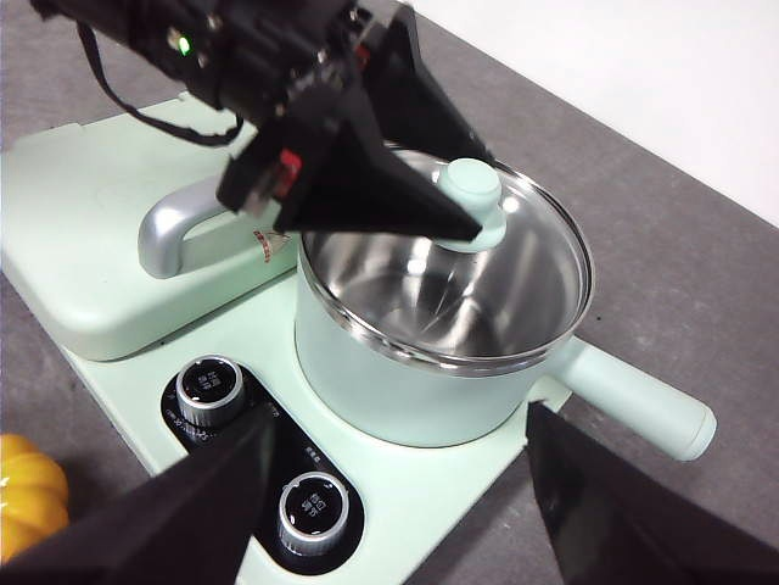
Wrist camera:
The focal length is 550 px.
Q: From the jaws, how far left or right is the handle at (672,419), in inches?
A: 5.4 inches to the right
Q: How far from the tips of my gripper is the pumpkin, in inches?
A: 9.4 inches
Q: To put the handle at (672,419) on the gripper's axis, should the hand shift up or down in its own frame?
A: down
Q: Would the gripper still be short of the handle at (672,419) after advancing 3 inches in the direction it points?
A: yep
